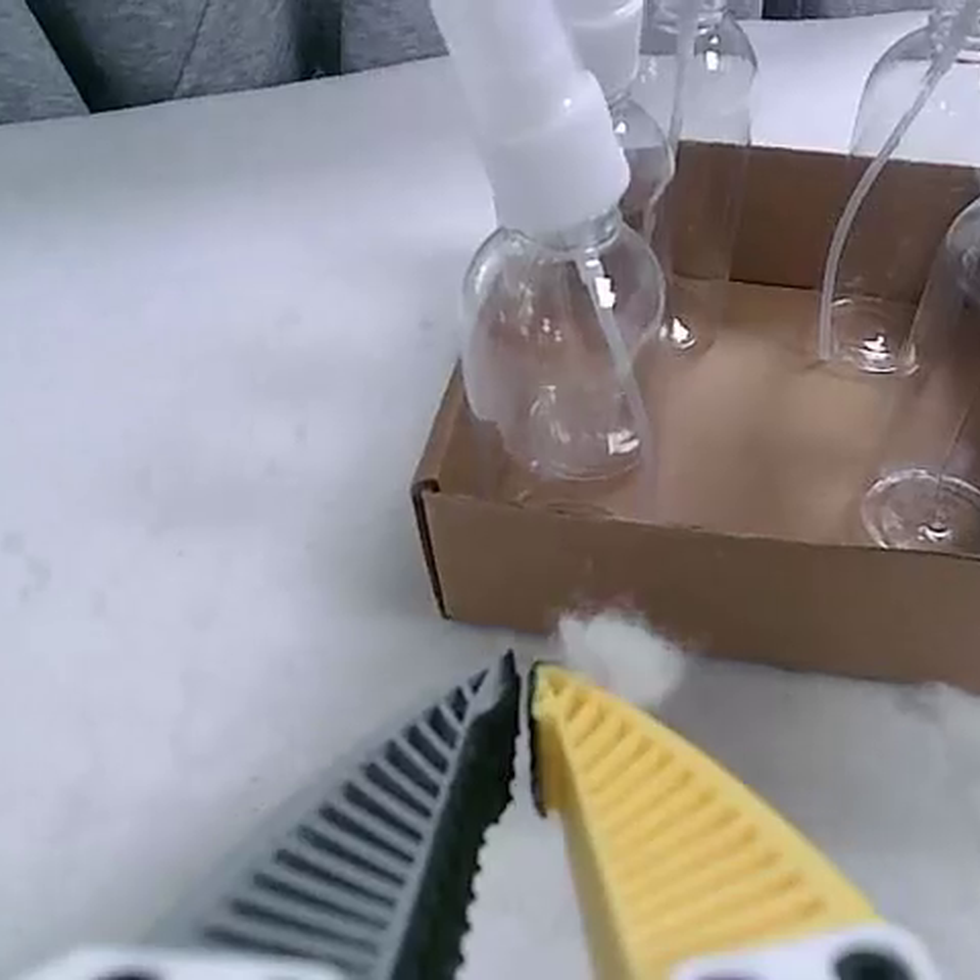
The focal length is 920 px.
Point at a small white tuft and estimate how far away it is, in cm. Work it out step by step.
Location: (617, 654)
Edge pixels: (563, 616), (680, 683)
Size in the image = sqrt((680 - 563)^2 + (683 - 616)^2) = 135 px
Actual size ≈ 3.2 cm
Depth = focal length * actual size / size in the image = 920 * 3.2 / 135 = 21.8 cm
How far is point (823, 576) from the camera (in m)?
0.200
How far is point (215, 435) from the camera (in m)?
0.274
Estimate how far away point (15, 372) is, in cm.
29.3
